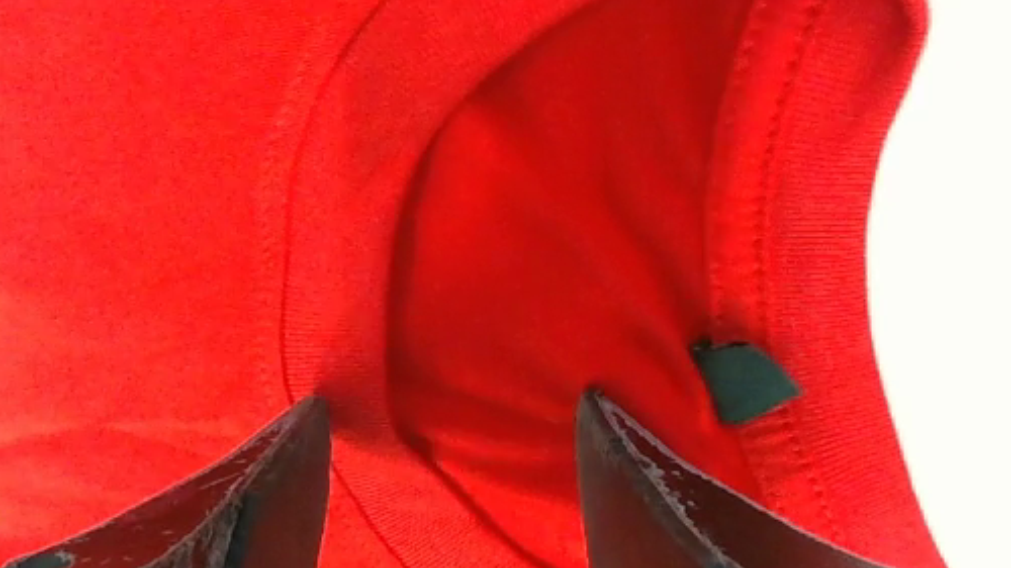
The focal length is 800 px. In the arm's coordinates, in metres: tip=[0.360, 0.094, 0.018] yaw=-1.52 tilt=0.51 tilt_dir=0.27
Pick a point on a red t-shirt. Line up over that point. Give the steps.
Red t-shirt: pixel (427, 122)
Spot straight below the gripper: (455, 412)
Offset right in the image ≈ -0.003 m
Offset up in the image ≈ 0.054 m
Image right, in the arm's axes = (cos(yaw), sin(yaw)) = (cos(-1.52), sin(-1.52)) = (0.051, -0.999)
Image up, in the arm's axes = (-sin(yaw), cos(yaw)) = (0.999, 0.051)
Move = offset right × image right + offset up × image up = -0.003 × (0.051, -0.999) + 0.054 × (0.999, 0.051) = (0.054, 0.006) m
New position = tip + move = (0.360, 0.094) + (0.054, 0.006) = (0.414, 0.100) m
Length of the move = √(0.054² + 0.006²) = 0.054 m
Lined up to begin with (within 0.02 m)? 0.054 ≥ 0.02, so no
